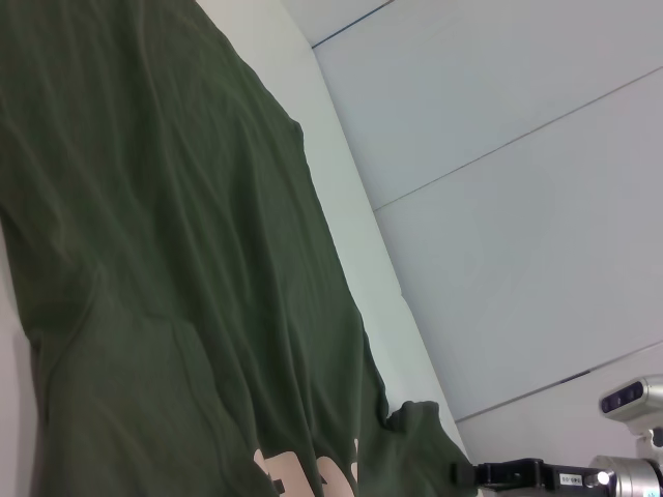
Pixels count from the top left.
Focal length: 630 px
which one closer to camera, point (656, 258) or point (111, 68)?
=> Comparing how far point (656, 258) and point (111, 68) are from the camera, the nearer is point (111, 68).
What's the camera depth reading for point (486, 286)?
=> The z-distance from the camera to point (486, 286) is 98.3 centimetres.
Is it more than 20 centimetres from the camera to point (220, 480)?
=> Yes
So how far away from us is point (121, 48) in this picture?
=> Point (121, 48) has a depth from the camera of 40.6 centimetres.
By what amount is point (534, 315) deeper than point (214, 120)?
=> Behind point (214, 120), at a greater camera distance, sits point (534, 315), by 41.6 centimetres.
